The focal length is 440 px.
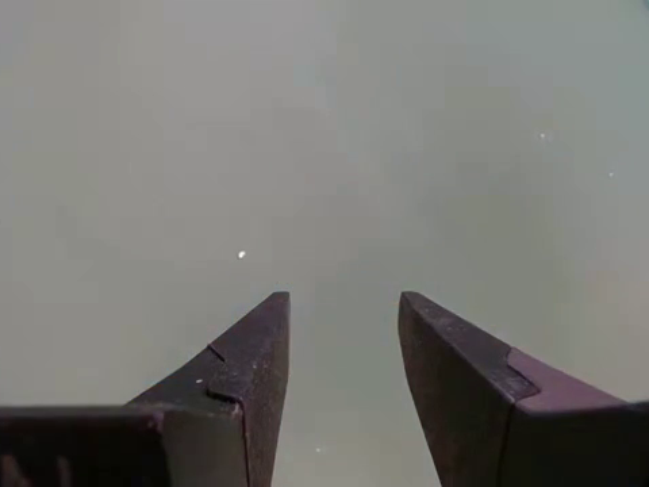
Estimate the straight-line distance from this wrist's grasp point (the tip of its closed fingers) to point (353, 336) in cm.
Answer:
4.9

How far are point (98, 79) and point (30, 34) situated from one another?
0.037 metres

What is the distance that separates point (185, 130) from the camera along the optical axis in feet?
0.547

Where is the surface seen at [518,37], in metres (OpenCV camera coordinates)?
(0.069, -0.074, 0.159)

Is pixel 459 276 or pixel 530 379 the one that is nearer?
pixel 530 379

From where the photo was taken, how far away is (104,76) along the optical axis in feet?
0.562

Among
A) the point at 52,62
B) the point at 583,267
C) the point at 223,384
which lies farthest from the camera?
the point at 52,62

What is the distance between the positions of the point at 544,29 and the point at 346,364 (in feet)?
0.452

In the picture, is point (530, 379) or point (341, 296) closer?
point (530, 379)

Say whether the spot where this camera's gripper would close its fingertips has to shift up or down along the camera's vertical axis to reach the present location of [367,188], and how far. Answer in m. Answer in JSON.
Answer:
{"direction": "up", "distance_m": 0.038}

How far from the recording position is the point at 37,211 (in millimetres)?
169

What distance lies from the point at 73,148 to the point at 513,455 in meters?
0.178

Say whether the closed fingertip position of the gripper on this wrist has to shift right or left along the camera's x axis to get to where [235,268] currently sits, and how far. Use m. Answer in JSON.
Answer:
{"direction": "left", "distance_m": 0.040}

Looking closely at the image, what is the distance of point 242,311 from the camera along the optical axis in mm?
160

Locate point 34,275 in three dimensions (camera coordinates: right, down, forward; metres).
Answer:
(-0.112, 0.012, 0.167)

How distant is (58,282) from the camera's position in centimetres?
16.6

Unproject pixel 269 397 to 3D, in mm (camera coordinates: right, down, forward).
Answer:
(-10, 27, 77)

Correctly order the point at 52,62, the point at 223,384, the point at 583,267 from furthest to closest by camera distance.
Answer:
the point at 52,62 > the point at 583,267 > the point at 223,384

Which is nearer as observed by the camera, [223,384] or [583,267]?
[223,384]

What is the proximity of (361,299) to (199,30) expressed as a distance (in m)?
0.120

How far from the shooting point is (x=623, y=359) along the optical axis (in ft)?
0.485

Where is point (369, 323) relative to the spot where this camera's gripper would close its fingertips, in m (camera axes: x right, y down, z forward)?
(0.008, 0.010, 0.046)

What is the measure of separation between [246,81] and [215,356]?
0.124 meters

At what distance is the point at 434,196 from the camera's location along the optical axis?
157 millimetres

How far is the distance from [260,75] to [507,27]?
9.1 centimetres

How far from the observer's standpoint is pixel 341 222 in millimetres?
159

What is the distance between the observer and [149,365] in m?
0.161
